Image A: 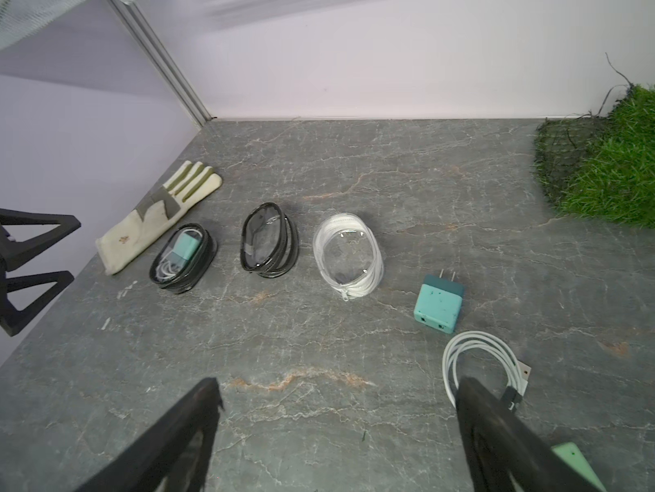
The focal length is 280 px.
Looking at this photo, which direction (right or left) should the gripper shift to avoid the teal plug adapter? left
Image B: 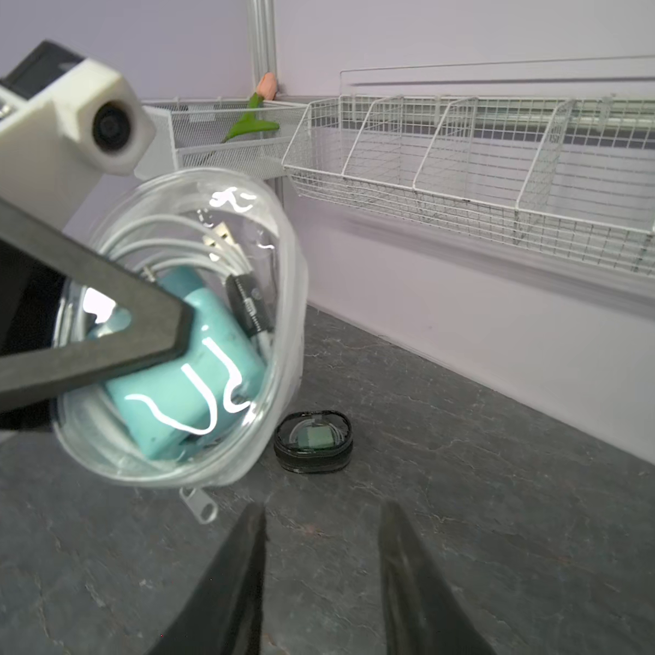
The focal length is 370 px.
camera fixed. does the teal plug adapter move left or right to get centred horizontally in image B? right
